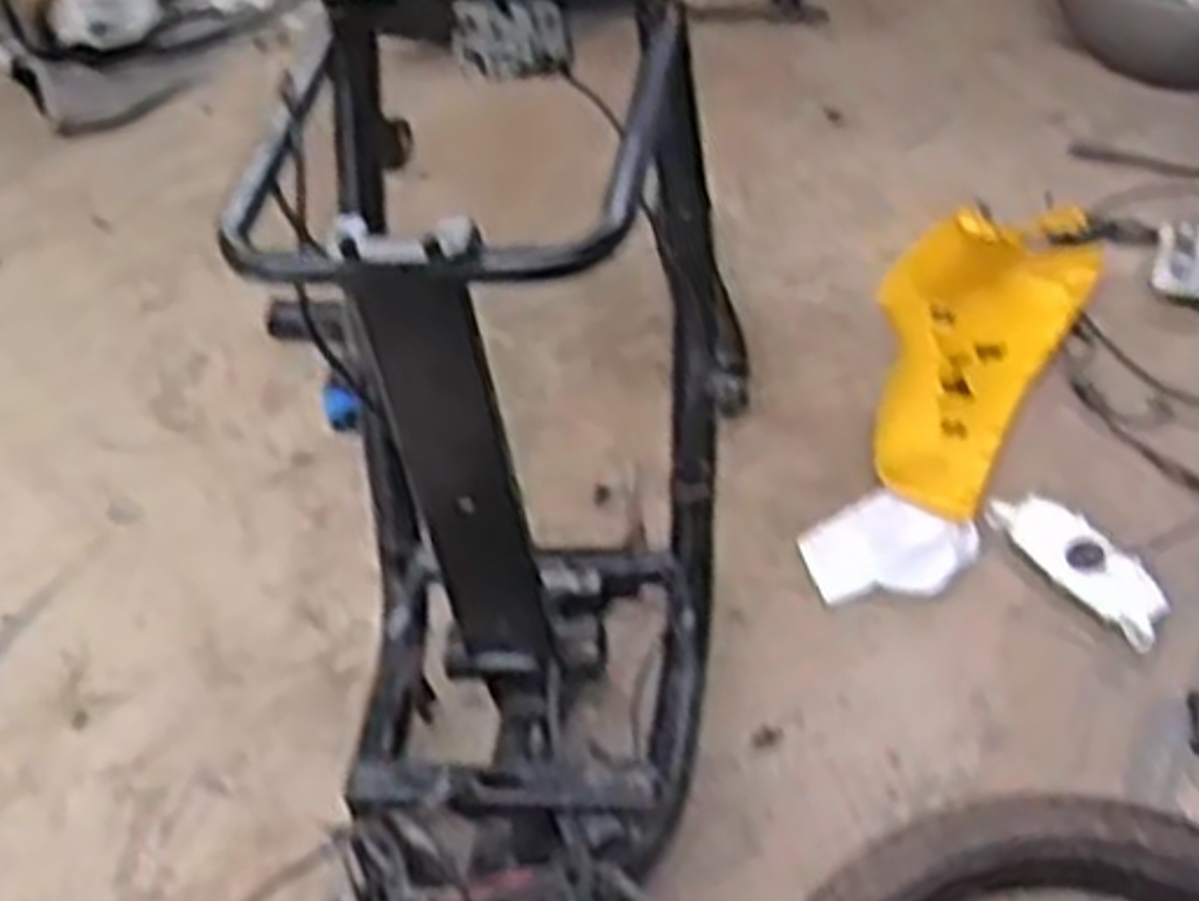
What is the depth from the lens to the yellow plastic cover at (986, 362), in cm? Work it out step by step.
Edges: (1071, 209), (915, 506)
Real size parallel to the image plane: about 26.5 cm
Size in the image = sqrt((1071 - 915)^2 + (506 - 209)^2) = 335 px
Focal length: about 1560 px
Distance from the camera = focal length * real size / size in the image = 1560 * 26.5 / 335 = 123.4 cm
